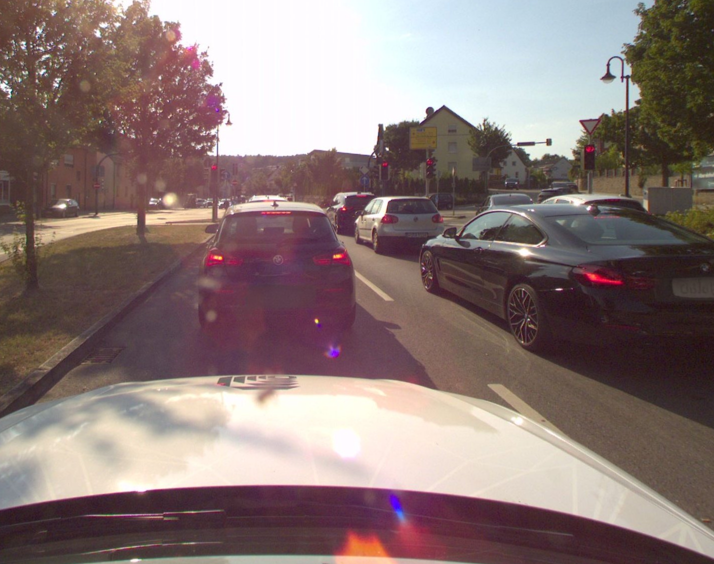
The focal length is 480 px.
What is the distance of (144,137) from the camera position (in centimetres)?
1405

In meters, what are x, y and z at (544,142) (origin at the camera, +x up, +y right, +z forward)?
(14.52, 18.66, 53.76)

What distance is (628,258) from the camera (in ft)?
14.7

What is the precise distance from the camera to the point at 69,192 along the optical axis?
143ft

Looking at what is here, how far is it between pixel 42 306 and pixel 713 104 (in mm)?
16081

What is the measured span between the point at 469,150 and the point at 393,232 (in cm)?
6196

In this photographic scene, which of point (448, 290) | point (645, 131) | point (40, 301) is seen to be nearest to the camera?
point (40, 301)

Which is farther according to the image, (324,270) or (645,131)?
(645,131)

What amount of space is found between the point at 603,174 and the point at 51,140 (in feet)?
254

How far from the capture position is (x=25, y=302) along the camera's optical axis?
5.70m

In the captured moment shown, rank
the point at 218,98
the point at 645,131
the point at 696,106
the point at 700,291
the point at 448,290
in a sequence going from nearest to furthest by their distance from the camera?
the point at 700,291 → the point at 448,290 → the point at 696,106 → the point at 218,98 → the point at 645,131

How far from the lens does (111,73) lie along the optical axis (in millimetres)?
5546

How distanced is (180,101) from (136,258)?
652cm

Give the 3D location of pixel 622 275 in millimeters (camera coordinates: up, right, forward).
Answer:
(108, 2054, 4549)

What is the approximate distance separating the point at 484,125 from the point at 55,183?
1926 inches

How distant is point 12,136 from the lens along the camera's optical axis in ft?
18.5

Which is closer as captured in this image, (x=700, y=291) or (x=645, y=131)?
(x=700, y=291)

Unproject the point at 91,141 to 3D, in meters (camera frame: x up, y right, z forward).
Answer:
(4.32, -8.57, 13.79)

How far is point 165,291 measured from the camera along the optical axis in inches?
287

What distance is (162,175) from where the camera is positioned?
6962 centimetres

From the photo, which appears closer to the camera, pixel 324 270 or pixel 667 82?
pixel 324 270

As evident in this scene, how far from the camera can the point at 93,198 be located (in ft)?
164

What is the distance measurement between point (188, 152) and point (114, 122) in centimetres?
277
